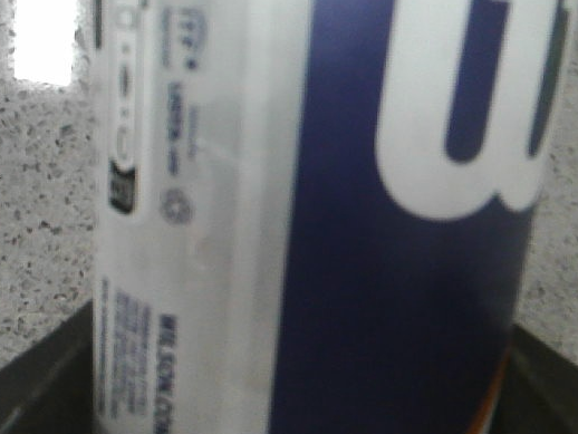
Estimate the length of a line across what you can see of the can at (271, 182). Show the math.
Real span ≈ 6.5 cm
Edges: (96, 182), (542, 182)
Span in pixels = 542 - 96 = 446 px
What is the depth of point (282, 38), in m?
0.063
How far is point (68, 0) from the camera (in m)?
0.147
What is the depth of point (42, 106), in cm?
15.2
